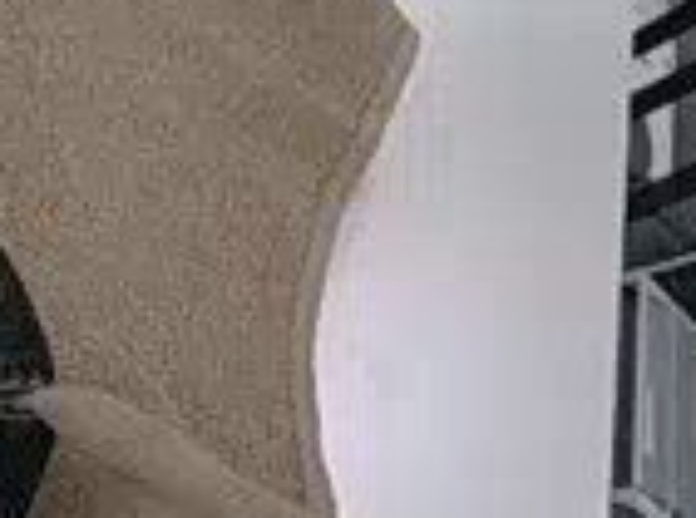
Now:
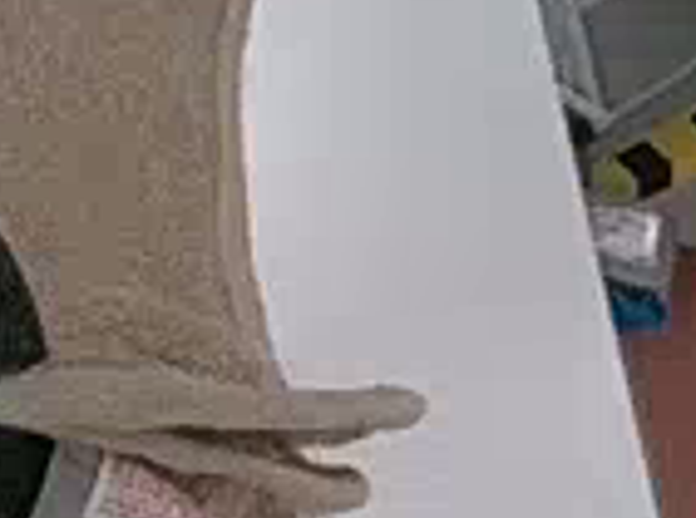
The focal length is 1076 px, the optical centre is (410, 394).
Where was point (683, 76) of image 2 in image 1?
out of view
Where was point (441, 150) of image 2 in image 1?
out of view
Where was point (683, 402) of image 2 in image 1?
out of view
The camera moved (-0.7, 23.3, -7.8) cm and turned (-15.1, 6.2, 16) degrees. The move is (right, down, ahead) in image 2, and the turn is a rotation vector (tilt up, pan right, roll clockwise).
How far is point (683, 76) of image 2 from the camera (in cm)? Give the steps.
In image 1: out of view, so can't triangulate
Depth ≈ 225.4 cm
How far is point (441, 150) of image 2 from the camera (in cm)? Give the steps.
In image 1: out of view, so can't triangulate
Depth ≈ 41.6 cm
